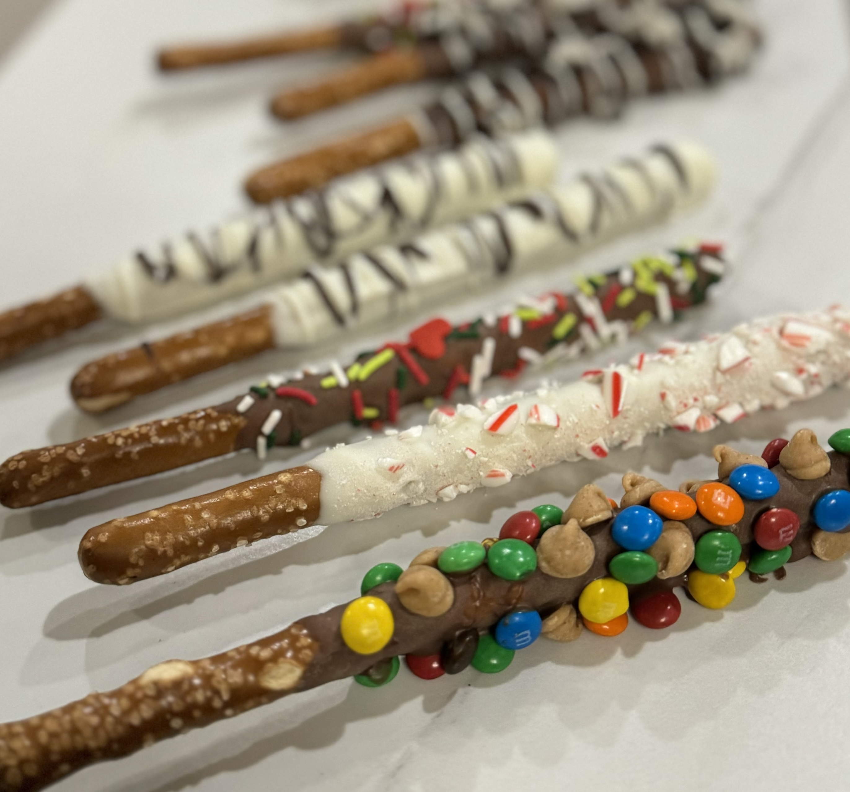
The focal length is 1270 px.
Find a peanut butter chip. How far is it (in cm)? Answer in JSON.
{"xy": [565, 551], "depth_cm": 20.8}
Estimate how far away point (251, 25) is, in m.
0.379
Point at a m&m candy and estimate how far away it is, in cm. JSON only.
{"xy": [603, 600], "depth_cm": 21.4}
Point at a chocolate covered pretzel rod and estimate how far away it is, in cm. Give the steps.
Pixel: (417, 270)
Edges: (76, 397), (713, 168)
Apparent span = √((713 − 76)² + (397 − 168)²) = 677 px
Physical span ≈ 14.9 cm
Depth = focal length × physical span ÷ apparent span = 1270 × 14.9 ÷ 677 = 28.0 cm
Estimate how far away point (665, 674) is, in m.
0.219
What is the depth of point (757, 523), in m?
0.218
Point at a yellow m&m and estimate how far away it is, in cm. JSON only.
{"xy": [367, 625], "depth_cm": 20.2}
